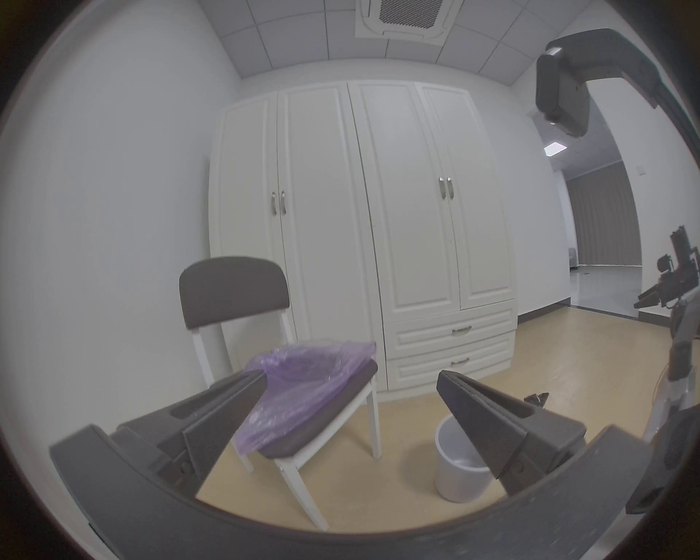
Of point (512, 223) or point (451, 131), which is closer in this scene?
point (451, 131)

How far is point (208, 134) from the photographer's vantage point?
0.776 metres

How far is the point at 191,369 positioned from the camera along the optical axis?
0.762 metres

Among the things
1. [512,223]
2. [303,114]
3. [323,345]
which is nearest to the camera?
[323,345]

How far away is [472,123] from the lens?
0.770 m

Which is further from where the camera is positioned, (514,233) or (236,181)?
(514,233)

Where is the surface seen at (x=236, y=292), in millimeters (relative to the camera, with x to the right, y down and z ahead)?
(-361, 38, 551)

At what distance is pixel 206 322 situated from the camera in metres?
0.455

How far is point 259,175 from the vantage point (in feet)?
2.577

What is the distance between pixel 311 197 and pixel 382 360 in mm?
824

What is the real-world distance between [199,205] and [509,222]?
65.35 inches

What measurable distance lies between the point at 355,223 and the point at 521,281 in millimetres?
1738

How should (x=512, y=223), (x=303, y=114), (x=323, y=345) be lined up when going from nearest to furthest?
(x=323, y=345) → (x=303, y=114) → (x=512, y=223)

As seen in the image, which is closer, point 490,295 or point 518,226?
point 490,295

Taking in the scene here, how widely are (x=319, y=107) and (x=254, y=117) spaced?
360mm

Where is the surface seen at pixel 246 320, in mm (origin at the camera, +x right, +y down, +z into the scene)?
(-492, 191, 826)

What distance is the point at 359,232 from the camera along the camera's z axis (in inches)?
31.89

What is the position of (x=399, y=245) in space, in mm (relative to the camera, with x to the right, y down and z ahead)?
(224, -158, 817)

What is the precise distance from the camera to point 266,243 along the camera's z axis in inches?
31.77

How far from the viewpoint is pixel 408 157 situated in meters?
0.788

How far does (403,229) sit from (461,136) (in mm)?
674

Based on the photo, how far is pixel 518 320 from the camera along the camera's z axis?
4.879ft

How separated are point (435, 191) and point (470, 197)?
0.665ft
